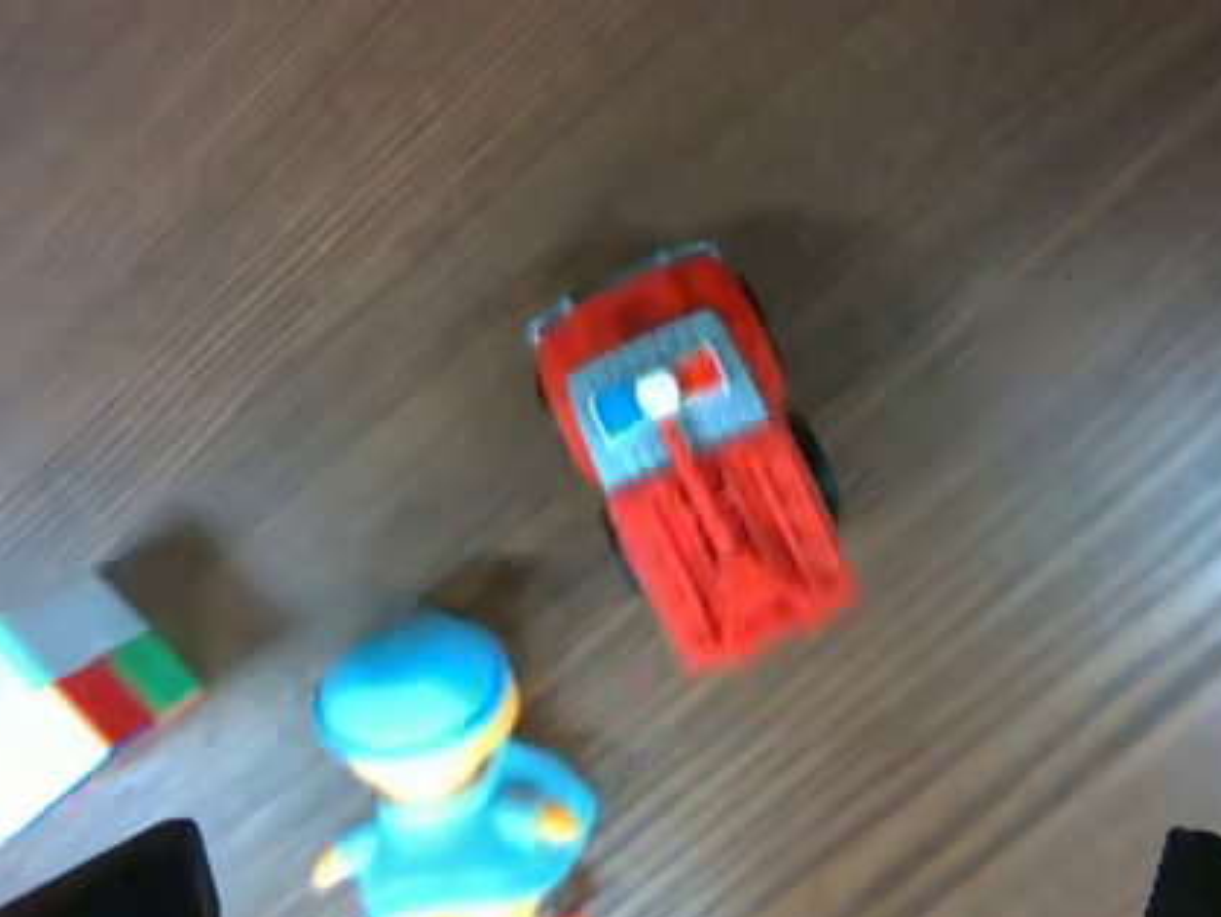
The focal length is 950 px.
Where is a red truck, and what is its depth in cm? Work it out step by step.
Pixel: (690, 454)
Edge pixels: (616, 282), (786, 635)
Size in the image = √((786 - 616)² + (635 - 282)²) = 392 px
Real size ≈ 9.4 cm
Depth = focal length × real size / size in the image = 950 × 9.4 / 392 = 22.8 cm
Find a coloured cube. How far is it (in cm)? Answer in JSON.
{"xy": [27, 699], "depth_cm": 24.7}
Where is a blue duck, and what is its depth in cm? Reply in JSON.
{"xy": [451, 772], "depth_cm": 26.0}
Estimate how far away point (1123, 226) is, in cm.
27.0
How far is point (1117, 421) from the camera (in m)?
0.28
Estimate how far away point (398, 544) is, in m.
0.29
